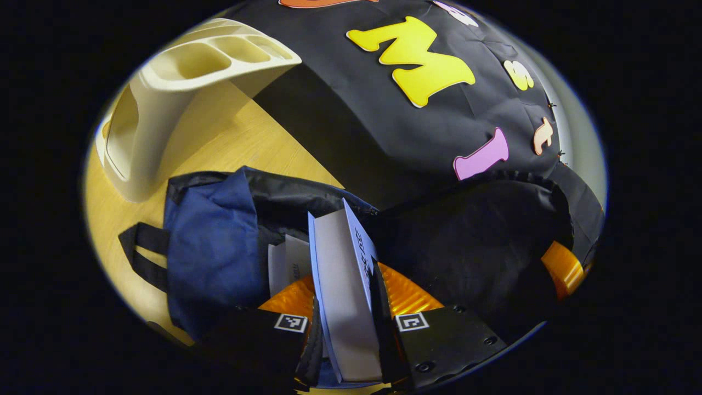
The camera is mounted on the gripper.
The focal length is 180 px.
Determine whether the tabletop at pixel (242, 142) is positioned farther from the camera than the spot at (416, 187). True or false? False
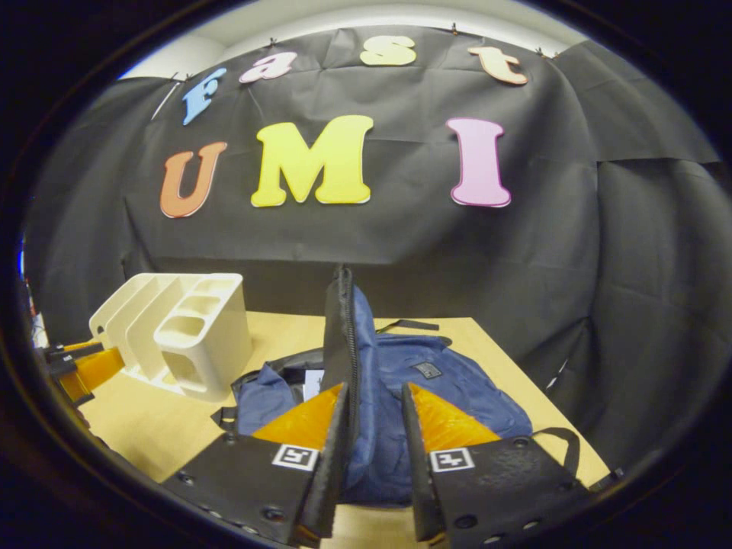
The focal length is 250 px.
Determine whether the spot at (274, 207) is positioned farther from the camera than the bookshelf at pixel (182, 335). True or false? True
